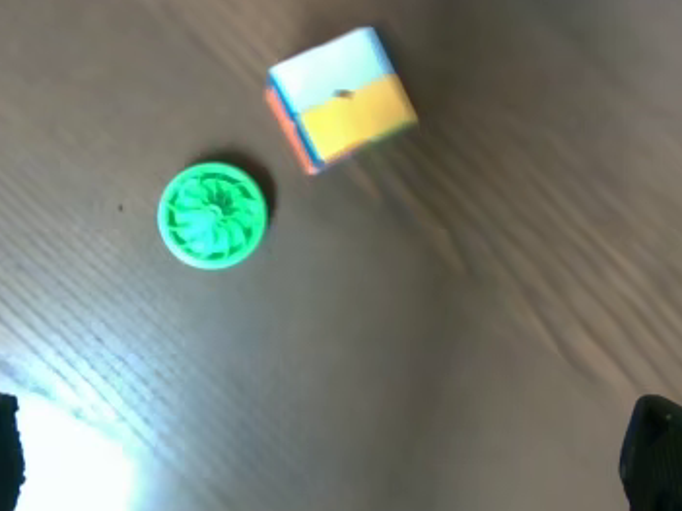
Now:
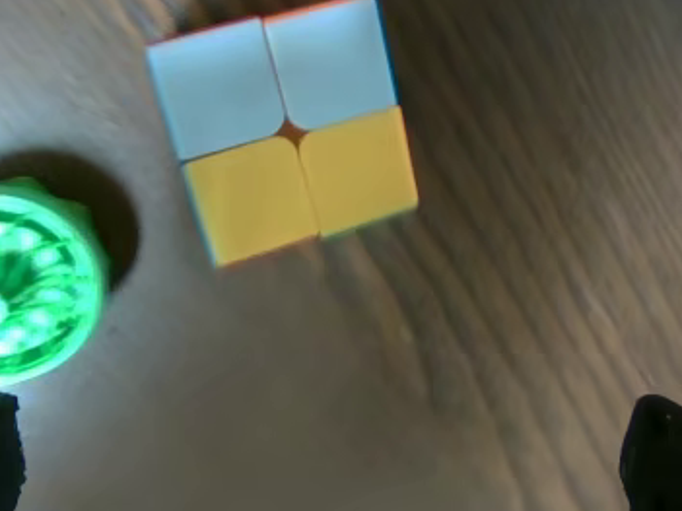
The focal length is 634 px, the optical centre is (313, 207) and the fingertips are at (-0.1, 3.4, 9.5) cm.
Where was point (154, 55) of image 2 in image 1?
[274, 70]
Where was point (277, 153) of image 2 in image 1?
[338, 103]
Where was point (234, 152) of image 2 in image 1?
[318, 106]
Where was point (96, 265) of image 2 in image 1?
[259, 193]
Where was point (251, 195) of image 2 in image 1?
[329, 125]
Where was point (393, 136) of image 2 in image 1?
[392, 86]
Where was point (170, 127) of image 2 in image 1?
[287, 100]
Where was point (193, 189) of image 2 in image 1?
[303, 126]
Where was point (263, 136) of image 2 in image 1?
[330, 98]
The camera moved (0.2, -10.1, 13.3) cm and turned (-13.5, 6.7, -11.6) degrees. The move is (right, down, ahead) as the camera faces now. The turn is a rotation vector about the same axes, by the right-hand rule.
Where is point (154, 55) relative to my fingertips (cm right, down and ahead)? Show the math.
In image 1: (274, 70)
Lens distortion: small
With the camera's turn undone = (274, 70) rotated by (13.5, -6.7, 11.6) degrees = (240, -114)
Disparity in y = -114 - 55 = -169 px
Pixels from centre = -114 - 207 = -321 px
Depth = (focal length * move down - pixels from centre * move ahead) / disparity = (634 * (-10.1) - (-321) * 13.3) / (-169) = (-6403.4 - (-4269.3)) / (-169) = -2134.1 / (-169) = 12.6 cm
Right of the camera = (x - centre x) * depth / focal length = (154 - 313) * 12.6 / 634 = -3.2 cm
Down from the camera = (y - centre y) * depth / focal length = (55 - 207) * 12.6 / 634 = -3.0 cm
Offset = (right, down, depth) - fingertips = (-3.2, -3.0, 12.6) - (-0.1, 3.4, 9.5) = (-3.1, -6.4, 3.1) cm
If I closed now, would that point be between the fingertips? no
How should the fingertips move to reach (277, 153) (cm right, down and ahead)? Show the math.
In image 1: (338, 103)
Lens distortion: small
With the camera's turn undone = (338, 103) rotated by (13.5, -6.7, 11.6) degrees = (301, -59)
Disparity in y = -59 - 153 = -212 px
Pixels from centre = -59 - 207 = -266 px
Depth = (focal length * move down - pixels from centre * move ahead) / disparity = (634 * (-10.1) - (-266) * 13.3) / (-212) = (-6403.4 - (-3537.8)) / (-212) = -2865.6 / (-212) = 13.5 cm
Right of the camera = (x - centre x) * depth / focal length = (277 - 313) * 13.5 / 634 = -0.8 cm
Down from the camera = (y - centre y) * depth / focal length = (153 - 207) * 13.5 / 634 = -1.1 cm
Offset = (right, down, depth) - fingertips = (-0.8, -1.1, 13.5) - (-0.1, 3.4, 9.5) = (-0.7, -4.5, 4.0) cm
If I closed now, would that point be between the fingertips? no
